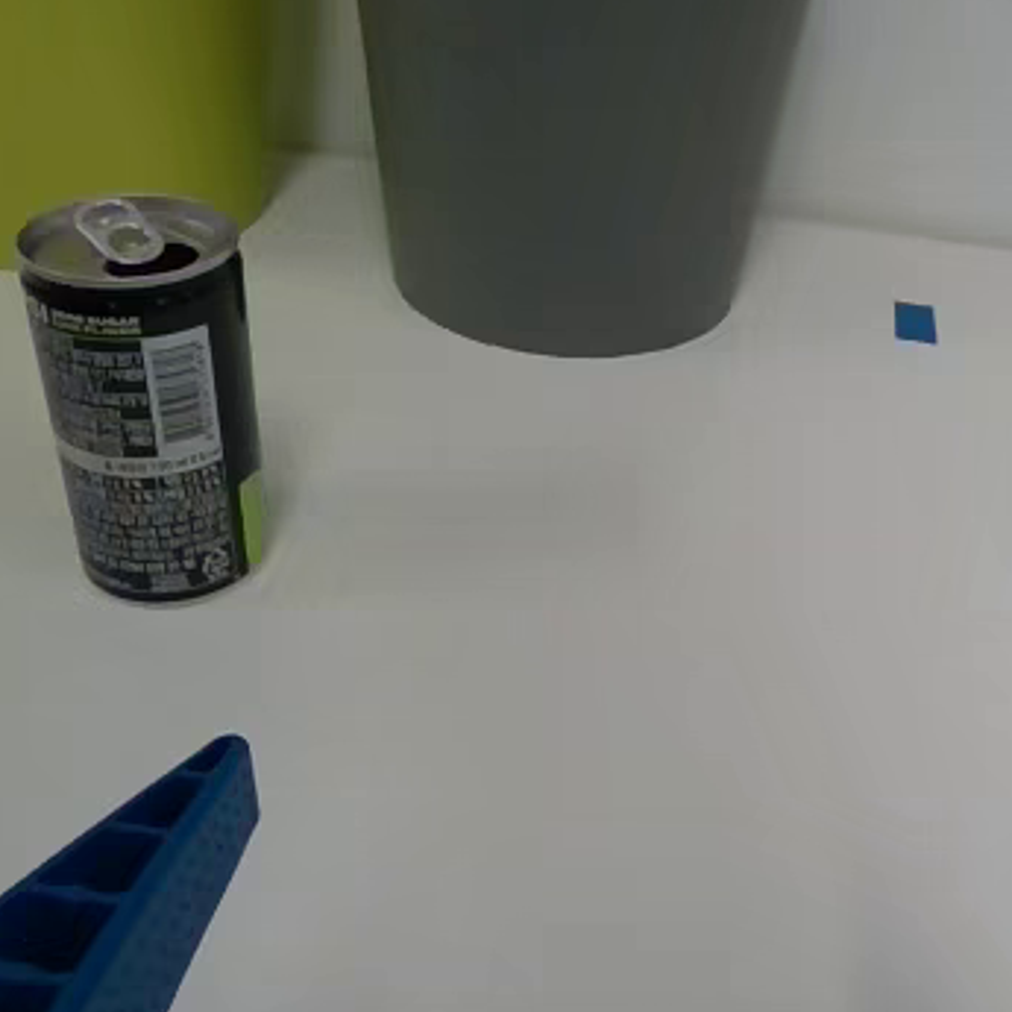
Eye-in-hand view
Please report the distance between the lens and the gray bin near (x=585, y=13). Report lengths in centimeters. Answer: about 38.5cm
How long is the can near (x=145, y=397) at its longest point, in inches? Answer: about 4.3in
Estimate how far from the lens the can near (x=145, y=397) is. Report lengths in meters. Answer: about 0.285m
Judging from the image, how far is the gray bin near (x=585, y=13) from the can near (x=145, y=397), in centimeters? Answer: about 19.4cm
